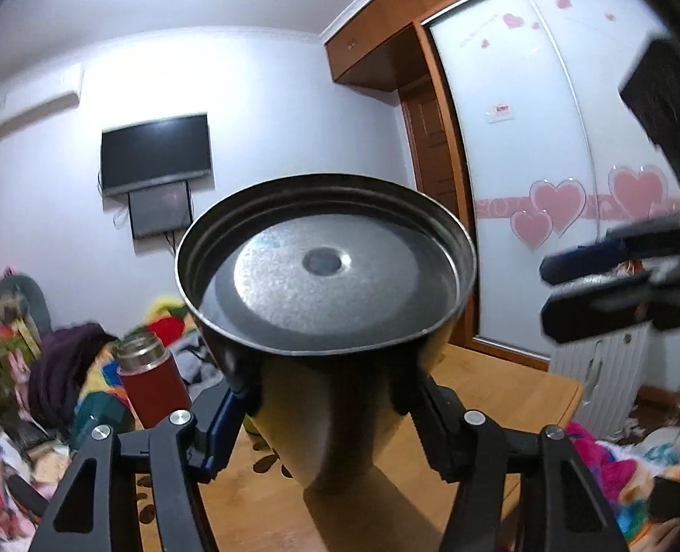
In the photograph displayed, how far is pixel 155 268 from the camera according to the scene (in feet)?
5.129

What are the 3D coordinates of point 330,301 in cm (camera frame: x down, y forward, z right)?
(0.8, 9.5, -0.3)

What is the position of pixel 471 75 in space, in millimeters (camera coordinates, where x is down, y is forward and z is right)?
(-1072, 1157, 708)

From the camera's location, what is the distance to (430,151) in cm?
229.9

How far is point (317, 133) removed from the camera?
81.24 inches

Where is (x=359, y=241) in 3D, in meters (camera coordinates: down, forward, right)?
(-0.013, 0.112, 0.008)

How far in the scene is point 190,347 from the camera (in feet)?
2.255

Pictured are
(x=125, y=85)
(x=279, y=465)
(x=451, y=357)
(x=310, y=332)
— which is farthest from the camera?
(x=125, y=85)

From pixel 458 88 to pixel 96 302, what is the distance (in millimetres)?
2484

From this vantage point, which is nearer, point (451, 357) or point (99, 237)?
point (451, 357)

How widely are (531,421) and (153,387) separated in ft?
1.110

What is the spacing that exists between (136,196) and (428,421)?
1.896m

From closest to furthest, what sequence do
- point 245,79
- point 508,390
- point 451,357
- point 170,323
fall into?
point 508,390
point 451,357
point 170,323
point 245,79

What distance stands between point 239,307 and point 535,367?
154.1 centimetres

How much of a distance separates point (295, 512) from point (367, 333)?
173 mm

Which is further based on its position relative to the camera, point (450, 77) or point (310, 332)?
point (450, 77)

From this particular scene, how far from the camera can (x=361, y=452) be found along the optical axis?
9.4cm

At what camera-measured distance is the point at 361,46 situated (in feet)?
5.457

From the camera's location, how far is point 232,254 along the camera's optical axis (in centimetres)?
10.8

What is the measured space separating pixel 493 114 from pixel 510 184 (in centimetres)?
37.2

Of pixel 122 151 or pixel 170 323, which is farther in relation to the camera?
pixel 122 151

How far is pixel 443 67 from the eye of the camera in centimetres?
128.0

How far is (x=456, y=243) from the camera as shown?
3.91 inches
